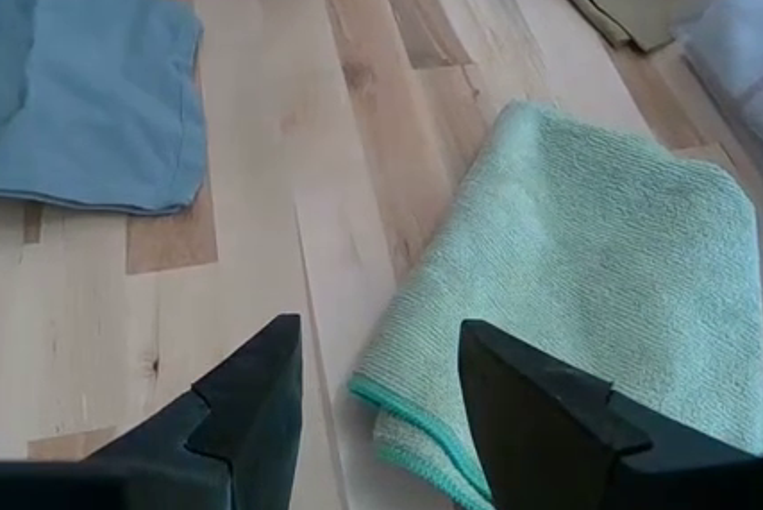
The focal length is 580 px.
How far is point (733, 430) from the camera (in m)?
0.223
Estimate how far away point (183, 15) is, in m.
0.372
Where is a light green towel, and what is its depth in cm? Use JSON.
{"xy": [592, 253], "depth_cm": 26.4}
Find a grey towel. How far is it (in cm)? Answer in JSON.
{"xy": [24, 47], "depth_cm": 31.1}
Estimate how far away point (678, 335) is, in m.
0.236
